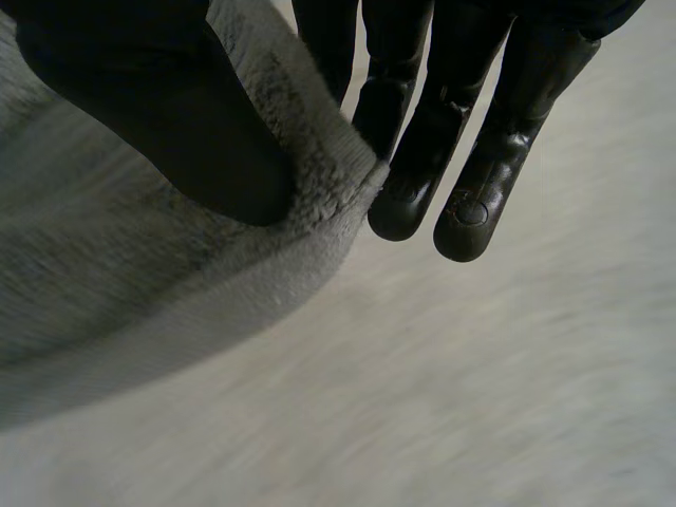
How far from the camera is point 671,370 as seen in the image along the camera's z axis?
0.660 metres

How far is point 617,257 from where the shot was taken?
0.675 m

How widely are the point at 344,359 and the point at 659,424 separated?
512 millimetres

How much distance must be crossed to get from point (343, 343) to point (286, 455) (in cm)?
16.3

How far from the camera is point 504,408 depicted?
605 mm

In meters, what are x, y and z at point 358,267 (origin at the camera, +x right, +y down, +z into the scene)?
(0.035, 0.025, 0.595)

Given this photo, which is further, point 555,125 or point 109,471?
point 555,125

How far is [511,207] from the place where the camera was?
0.659 metres

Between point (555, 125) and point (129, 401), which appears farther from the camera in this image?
point (555, 125)

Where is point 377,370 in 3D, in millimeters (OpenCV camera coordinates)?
(60, 167, 579)

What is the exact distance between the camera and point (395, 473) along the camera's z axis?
0.564 m

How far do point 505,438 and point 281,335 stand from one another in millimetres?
359

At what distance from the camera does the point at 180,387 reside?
0.531 meters

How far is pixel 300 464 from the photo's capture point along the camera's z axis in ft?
1.786

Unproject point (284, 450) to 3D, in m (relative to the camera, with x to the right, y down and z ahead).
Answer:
(-0.065, 0.263, 0.543)

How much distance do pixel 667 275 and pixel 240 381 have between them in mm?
704

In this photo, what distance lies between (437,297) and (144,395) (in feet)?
1.368

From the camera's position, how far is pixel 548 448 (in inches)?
23.96

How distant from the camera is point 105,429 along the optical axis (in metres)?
0.509

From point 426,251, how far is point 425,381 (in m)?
0.186

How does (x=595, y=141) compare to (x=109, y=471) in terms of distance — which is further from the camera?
(x=595, y=141)
